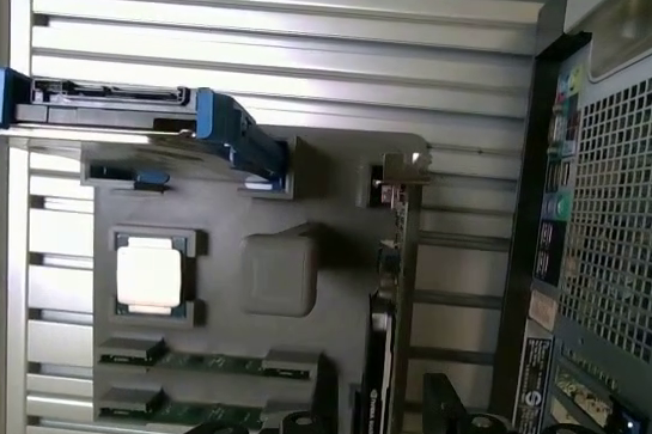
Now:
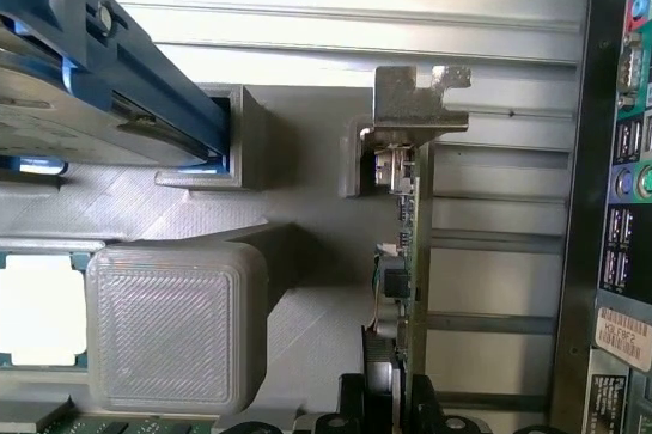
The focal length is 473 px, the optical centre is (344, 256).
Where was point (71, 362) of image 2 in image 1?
[168, 312]
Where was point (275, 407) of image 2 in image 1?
[304, 351]
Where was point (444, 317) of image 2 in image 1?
[426, 294]
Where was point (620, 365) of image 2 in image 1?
[545, 331]
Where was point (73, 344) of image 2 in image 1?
[172, 299]
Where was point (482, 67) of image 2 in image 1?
[461, 118]
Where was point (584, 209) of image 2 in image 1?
[524, 221]
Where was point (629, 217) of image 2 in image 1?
[551, 228]
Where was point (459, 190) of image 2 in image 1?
[441, 204]
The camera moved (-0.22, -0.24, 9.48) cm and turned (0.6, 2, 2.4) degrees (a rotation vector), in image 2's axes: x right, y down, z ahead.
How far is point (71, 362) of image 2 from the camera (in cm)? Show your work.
In image 1: (168, 312)
Lens distortion: small
Without the rotation = (168, 312) rotated by (-0.6, -2, -2.4) degrees = (151, 326)
Parallax in x = 151 - 71 = 80 px
Pixels from centre = 151 - 344 = -193 px
Depth = (focal length * move right - pixels from centre * move ahead) / parallax = (473 * (-0.22) - (-193) * 9.48) / 80 = (-104.06 - (-1829.64)) / 80 = 1725.58 / 80 = 21.6 cm
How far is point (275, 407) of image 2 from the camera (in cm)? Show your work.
In image 1: (304, 351)
Lens distortion: small
Without the rotation = (304, 351) rotated by (-0.6, -2, -2.4) degrees = (291, 358)
Parallax in y = 358 - 407 = -49 px
Pixels from centre = 358 - 256 = 102 px
Depth = (focal length * move down - pixels from centre * move ahead) / parallax = (473 * (-0.24) - 102 * 9.48) / (-49) = (-113.52 - 966.96) / (-49) = -1080.48 / (-49) = 22.1 cm
